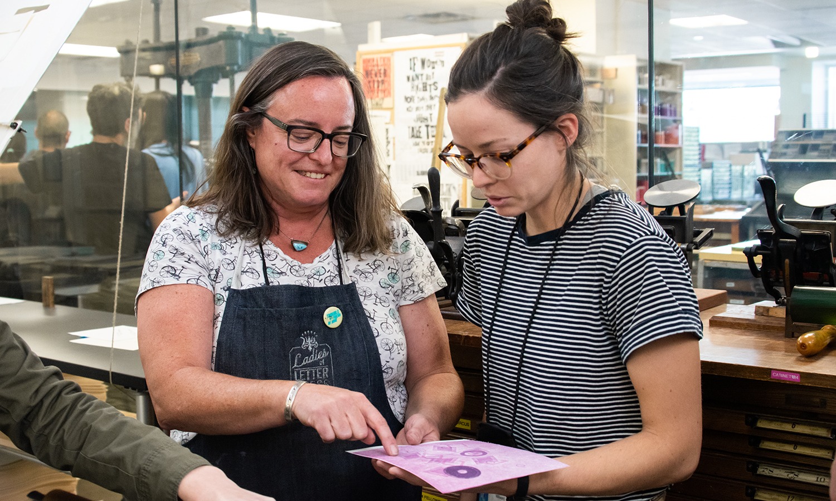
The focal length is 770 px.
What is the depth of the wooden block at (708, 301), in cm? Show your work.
Edges: (697, 300), (728, 300)
Actual span ≈ 11.4 cm
Span in the image = 728 - 697 = 31 px
Depth = focal length * actual span / span in the image = 770 * 11.4 / 31 = 283.2 cm
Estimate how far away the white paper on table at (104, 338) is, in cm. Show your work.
Edges: (68, 333), (137, 342)
Actual span ≈ 25.7 cm
Span in the image = sqrt((137 - 68)^2 + (342 - 333)^2) = 70 px
Depth = focal length * actual span / span in the image = 770 * 25.7 / 70 = 282.7 cm
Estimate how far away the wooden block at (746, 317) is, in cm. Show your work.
Edges: (710, 317), (785, 324)
Actual span ≈ 23.8 cm
Span in the image = sqrt((785 - 710)^2 + (324 - 317)^2) = 75 px
Depth = focal length * actual span / span in the image = 770 * 23.8 / 75 = 244.3 cm
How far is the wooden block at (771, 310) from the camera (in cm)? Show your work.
Edges: (753, 304), (785, 308)
Actual span ≈ 10.5 cm
Span in the image = sqrt((785 - 753)^2 + (308 - 304)^2) = 32 px
Depth = focal length * actual span / span in the image = 770 * 10.5 / 32 = 252.7 cm
